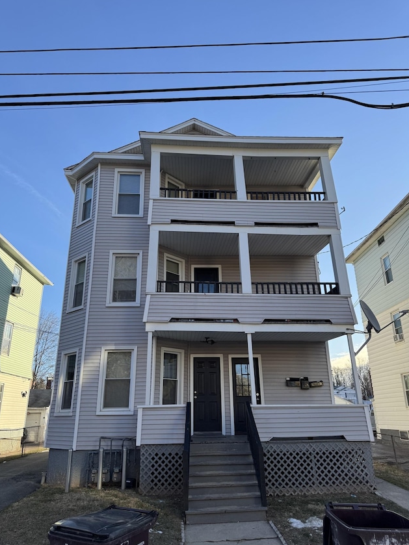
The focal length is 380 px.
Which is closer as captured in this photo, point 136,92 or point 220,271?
point 136,92

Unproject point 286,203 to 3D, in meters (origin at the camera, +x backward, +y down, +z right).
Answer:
(-11.56, -2.11, 2.51)

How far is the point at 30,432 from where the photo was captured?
24.0 metres

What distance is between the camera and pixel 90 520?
3.87m

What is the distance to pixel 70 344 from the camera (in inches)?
446

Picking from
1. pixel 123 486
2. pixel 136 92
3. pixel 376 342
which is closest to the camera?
pixel 136 92

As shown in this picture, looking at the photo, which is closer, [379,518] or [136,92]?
[379,518]

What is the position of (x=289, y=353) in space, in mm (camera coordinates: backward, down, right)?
(-11902, 2538, 2662)

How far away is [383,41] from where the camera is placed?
664 centimetres

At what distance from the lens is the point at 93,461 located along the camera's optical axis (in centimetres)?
978

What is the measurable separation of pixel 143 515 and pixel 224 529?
10.1ft

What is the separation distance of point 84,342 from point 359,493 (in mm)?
7905

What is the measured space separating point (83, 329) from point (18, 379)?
11.2 meters

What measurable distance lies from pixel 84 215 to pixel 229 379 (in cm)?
726

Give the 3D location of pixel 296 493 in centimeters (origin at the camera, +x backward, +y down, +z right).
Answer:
(-860, 502, 208)

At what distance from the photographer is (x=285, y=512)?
730 centimetres

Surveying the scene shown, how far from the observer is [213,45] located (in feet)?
22.2

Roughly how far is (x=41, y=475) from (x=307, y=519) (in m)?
8.07

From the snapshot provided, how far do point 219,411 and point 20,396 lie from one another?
1335 cm

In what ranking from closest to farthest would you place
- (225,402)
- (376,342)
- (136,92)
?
(136,92)
(225,402)
(376,342)

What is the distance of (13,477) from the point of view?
11165 millimetres

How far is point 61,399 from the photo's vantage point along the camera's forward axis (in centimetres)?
1107

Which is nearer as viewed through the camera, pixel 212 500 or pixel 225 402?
pixel 212 500
